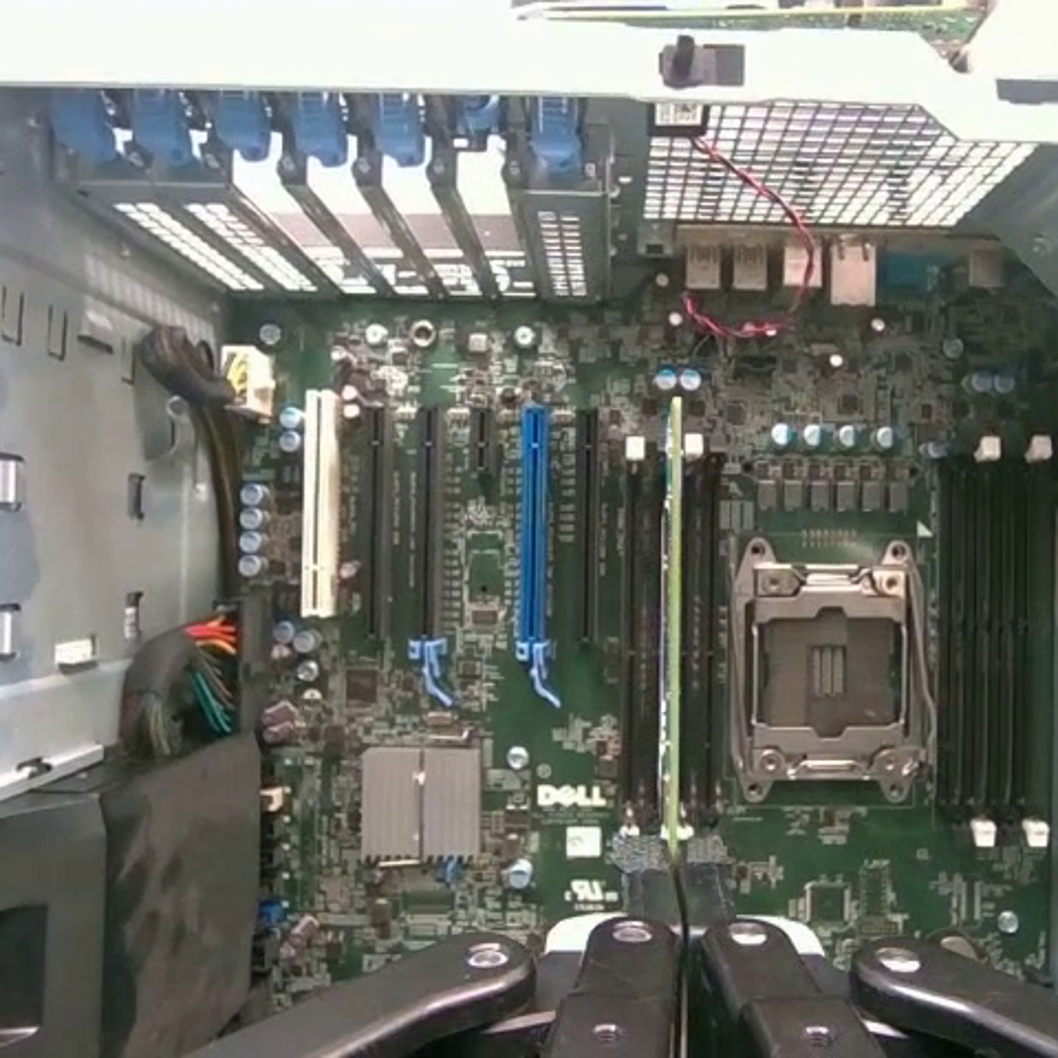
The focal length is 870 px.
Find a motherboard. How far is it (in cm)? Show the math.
Pixel: (574, 556)
Edge pixels: (273, 641), (1048, 616)
Apparent span = √((1048 - 273)² + (641 - 616)²) = 775 px
Real span ≈ 30.4 cm
Distance = focal length · real span / apparent span = 870 · 30.4 / 775 = 34.1 cm
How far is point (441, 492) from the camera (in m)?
0.336
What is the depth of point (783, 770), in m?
0.337
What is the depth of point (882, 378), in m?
0.345
